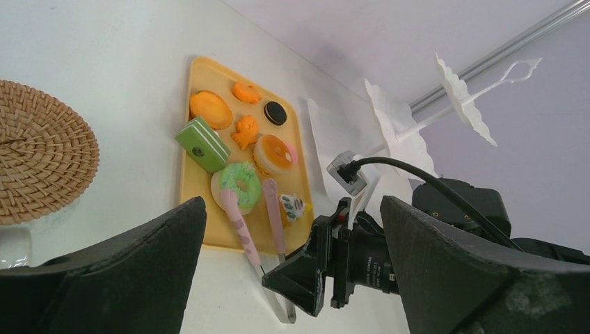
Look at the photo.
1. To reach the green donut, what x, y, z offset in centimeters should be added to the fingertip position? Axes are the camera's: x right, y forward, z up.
-7.5, 23.3, 1.1
